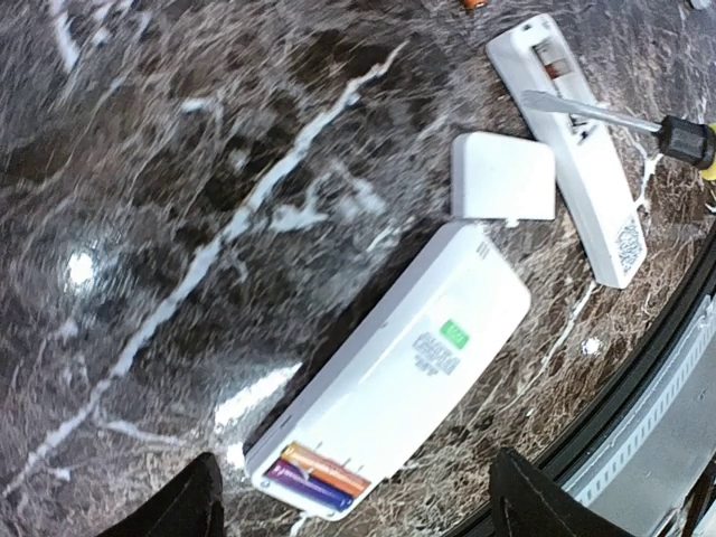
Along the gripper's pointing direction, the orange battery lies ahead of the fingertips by 0.032 m.
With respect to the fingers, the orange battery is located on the left.
